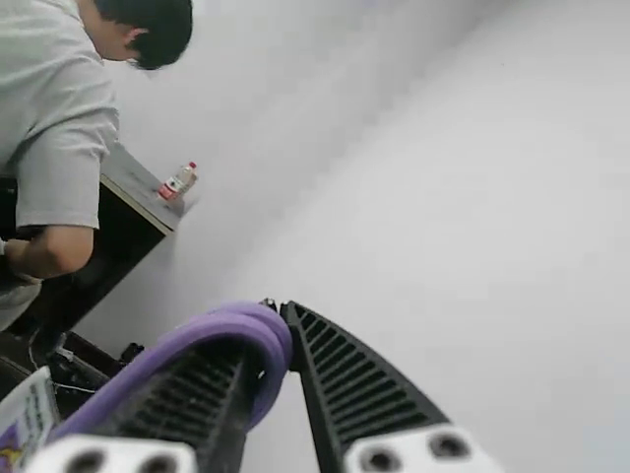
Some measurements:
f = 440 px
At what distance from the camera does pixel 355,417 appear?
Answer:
8.7 centimeters.
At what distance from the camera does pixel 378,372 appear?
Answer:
9.8 centimeters.
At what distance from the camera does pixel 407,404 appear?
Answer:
8.9 centimeters.
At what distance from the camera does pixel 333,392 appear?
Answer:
9.3 centimeters.
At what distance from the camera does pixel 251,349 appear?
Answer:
10.8 centimeters.
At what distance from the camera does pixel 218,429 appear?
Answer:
8.2 centimeters.
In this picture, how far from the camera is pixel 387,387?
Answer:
9.4 centimeters.
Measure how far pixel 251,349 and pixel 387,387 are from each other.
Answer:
3.4 centimeters.
